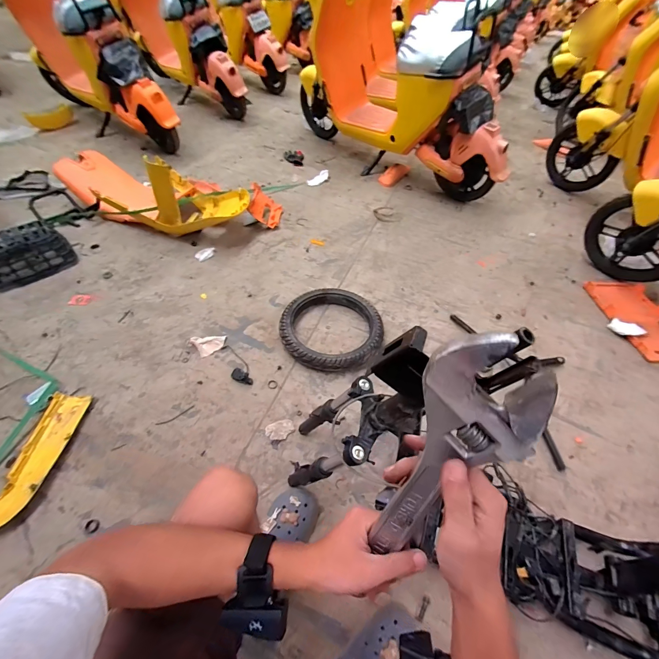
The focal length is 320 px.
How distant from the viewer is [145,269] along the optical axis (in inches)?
53.51

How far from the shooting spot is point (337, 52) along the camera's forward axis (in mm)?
1746

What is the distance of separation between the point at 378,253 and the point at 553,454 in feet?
3.316

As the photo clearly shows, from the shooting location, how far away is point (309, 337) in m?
1.184

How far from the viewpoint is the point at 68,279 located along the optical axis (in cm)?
126.0

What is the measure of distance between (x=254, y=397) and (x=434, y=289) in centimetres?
85.9

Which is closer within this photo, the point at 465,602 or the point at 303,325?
the point at 465,602

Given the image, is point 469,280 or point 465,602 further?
point 469,280

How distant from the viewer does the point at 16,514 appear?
753mm

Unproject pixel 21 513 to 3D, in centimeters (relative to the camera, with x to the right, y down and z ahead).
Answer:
(-72.1, 43.0, 75.2)

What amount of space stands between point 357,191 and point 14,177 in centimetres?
174.0

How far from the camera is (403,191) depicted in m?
1.887

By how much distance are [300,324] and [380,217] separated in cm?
83.9

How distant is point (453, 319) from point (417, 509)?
1040mm

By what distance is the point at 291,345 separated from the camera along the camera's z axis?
1090 mm

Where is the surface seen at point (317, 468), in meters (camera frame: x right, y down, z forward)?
(-0.027, 0.306, 0.706)

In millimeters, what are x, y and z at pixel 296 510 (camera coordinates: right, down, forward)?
(-80, 432, 768)

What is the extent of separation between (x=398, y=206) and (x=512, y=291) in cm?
77.1

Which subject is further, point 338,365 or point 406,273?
point 406,273

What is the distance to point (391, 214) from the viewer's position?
1.713 meters

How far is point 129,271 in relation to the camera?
1.331 meters

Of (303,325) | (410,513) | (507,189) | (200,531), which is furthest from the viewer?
(507,189)

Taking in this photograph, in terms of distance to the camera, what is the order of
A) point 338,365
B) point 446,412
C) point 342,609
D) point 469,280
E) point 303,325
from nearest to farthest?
point 446,412 → point 342,609 → point 338,365 → point 303,325 → point 469,280
